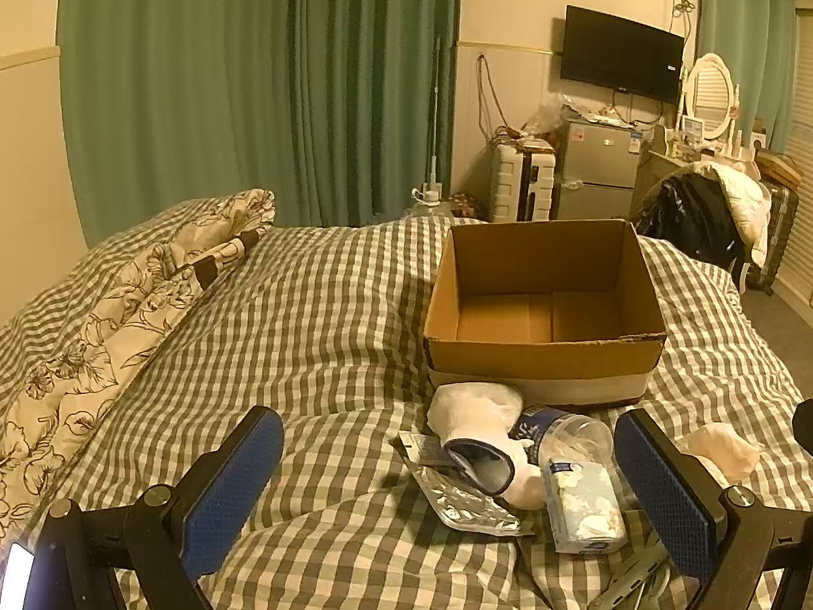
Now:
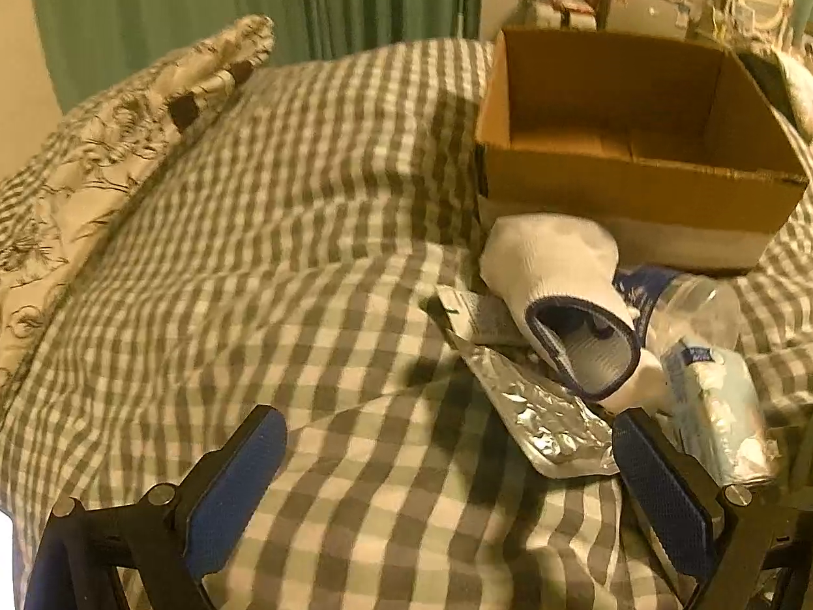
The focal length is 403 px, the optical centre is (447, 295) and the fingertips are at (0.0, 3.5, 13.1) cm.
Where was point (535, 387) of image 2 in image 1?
[454, 488]
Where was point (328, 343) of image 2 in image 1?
[335, 463]
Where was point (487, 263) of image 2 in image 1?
[431, 416]
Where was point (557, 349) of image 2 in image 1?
[464, 467]
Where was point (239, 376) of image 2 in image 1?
[279, 482]
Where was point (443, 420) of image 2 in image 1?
[402, 505]
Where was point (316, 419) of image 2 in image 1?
[331, 504]
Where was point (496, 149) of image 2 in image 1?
[436, 341]
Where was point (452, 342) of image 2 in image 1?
[407, 463]
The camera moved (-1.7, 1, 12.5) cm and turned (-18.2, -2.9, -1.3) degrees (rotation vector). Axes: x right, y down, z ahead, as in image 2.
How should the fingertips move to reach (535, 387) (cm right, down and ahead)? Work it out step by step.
Same point in image 1: (454, 488)
Lens distortion: large, but it mostly cancels out here
Corrected for the turn = (454, 488) rotated by (18.2, 2.9, 1.3) degrees = (470, 348)
Parallax in x = 470 − 535 = -65 px
Pixels from centre = 470 − 447 = 23 px
Depth = (focal length × move right − pixels from centre × move ahead) ÷ parallax = (403 × (-1.7) − 23 × 12.5) ÷ (-65) = (-685.1 − 287.5) ÷ (-65) = -972.6 ÷ (-65) = 15.0 cm
Right of the camera = (x − centre x) × depth ÷ focal length = (535 − 447) × 15.0 ÷ 403 = 3.3 cm
Down from the camera = (y − centre y) × depth ÷ focal length = (387 − 295) × 15.0 ÷ 403 = 3.4 cm
Offset = (right, down, depth) − fingertips = (3.3, 3.4, 15.0) − (0.0, 3.5, 13.1) = (3.3, -0.1, 1.9) cm
Is that point where the fingertips would close? no
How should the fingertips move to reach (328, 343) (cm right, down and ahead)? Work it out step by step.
Same point in image 1: (335, 463)
Lens distortion: too large to triangulate
Estimated depth ≈ 16.4 cm
Right of the camera ≈ -5.0 cm
Down from the camera ≈ 2.0 cm
Offset = (right, down, depth) − fingertips = (-5.0, 2.0, 16.4) − (0.0, 3.5, 13.1) = (-5.0, -1.5, 3.3) cm
Is that point where the fingertips would close? no
